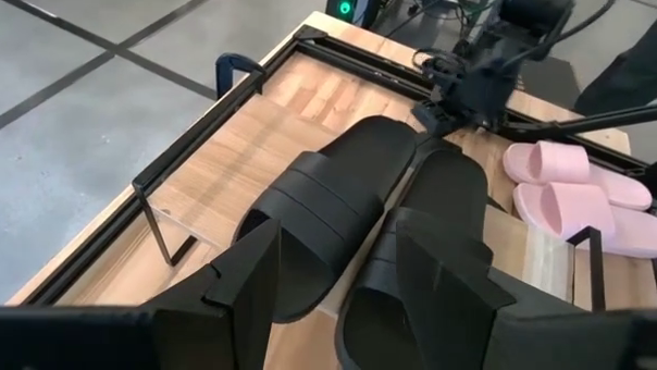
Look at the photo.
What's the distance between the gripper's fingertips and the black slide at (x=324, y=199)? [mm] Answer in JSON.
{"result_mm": 186}
